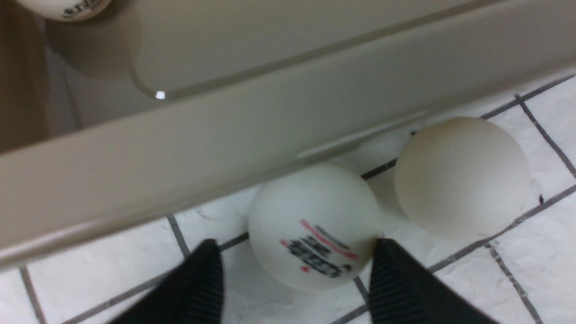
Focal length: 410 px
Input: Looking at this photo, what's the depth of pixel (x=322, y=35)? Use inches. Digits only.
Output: 6.9
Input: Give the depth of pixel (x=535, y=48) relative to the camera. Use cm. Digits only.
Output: 6.9
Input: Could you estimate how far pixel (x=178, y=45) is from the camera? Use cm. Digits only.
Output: 16.8
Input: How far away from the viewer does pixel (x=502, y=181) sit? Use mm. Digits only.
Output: 121
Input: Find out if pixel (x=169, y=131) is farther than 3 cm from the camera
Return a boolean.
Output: True
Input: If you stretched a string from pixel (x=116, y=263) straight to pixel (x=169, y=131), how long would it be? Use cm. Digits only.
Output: 9.5
